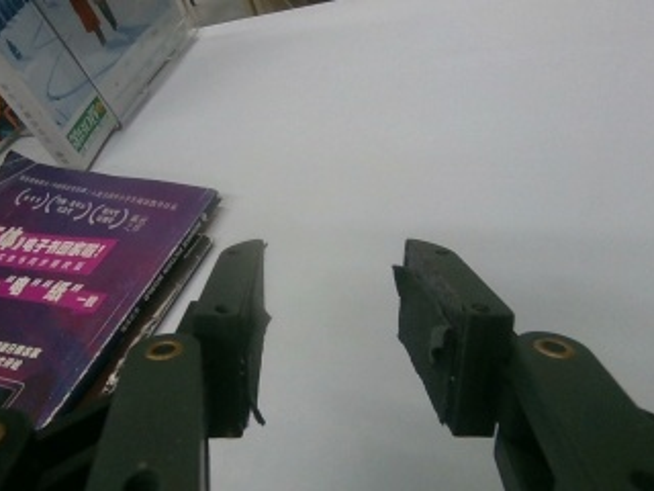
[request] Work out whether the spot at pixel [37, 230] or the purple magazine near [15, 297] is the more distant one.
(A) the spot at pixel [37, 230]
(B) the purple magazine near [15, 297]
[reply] A
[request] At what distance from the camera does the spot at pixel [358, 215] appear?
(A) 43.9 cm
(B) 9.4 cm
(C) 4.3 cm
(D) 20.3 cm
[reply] D
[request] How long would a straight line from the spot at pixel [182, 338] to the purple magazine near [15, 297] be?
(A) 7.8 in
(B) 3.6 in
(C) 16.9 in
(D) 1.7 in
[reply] A
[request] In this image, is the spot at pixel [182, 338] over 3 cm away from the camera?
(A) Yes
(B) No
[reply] A
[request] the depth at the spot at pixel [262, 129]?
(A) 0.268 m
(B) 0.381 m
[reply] A
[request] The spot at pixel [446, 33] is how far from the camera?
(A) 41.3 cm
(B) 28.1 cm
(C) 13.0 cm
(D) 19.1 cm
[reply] B
